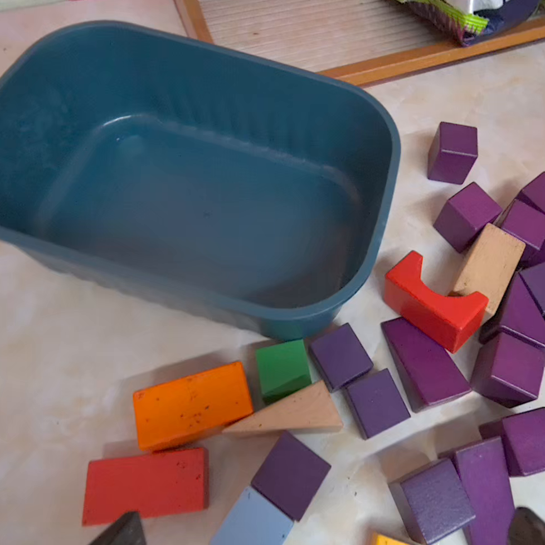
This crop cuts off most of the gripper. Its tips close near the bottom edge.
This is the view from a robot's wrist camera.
[INFO] the purple cube at (452, 152) L/R of the gripper: right
[INFO] sideways and up-down fingertip shift to the light-blue block at (252, 534): 33 mm to the left / 79 mm down
[INFO] fingertip plane to the purple cube at (452, 152): 236 mm
[INFO] gripper approach distance the red slab at (155, 485): 74 mm
[INFO] the orange block at (181, 408) lateral offset from jaws: 74 mm to the left
[INFO] the red slab at (155, 485) offset left or right of the gripper: 86 mm to the left
